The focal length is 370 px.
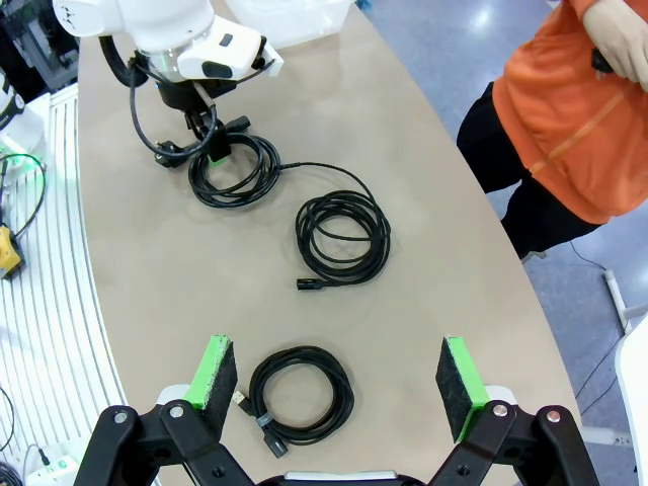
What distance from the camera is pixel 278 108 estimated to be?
55.9 centimetres

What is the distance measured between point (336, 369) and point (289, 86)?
0.45m

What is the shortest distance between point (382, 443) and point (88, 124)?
2.246ft

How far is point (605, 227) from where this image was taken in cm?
161.7

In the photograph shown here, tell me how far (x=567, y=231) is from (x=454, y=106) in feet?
4.26

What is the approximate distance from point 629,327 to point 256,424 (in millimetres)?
1935

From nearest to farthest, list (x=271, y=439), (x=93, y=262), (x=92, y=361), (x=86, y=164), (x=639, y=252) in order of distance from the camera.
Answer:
(x=271, y=439) < (x=93, y=262) < (x=86, y=164) < (x=92, y=361) < (x=639, y=252)

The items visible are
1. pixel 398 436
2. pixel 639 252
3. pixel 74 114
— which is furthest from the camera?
pixel 639 252

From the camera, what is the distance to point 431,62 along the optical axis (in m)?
1.86

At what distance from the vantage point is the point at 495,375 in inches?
18.16

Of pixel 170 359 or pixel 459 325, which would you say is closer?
pixel 170 359

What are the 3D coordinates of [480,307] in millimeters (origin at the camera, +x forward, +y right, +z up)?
(490, 219, -79)

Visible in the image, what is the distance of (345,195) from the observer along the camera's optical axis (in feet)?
1.68

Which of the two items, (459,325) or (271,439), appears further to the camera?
(459,325)

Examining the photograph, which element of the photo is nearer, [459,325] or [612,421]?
[459,325]

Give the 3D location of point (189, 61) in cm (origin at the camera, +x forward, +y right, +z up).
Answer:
(31.2, -13.5, 18.8)

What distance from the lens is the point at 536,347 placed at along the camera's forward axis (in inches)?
18.84

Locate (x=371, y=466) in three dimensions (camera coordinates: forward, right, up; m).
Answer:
(0.412, 0.057, -0.273)

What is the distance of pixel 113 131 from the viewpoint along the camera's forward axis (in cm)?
52.2

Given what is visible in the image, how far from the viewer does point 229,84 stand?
0.39 metres

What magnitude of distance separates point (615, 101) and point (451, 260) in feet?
1.18

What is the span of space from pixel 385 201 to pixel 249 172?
0.20 meters

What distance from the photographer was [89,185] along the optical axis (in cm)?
48.9
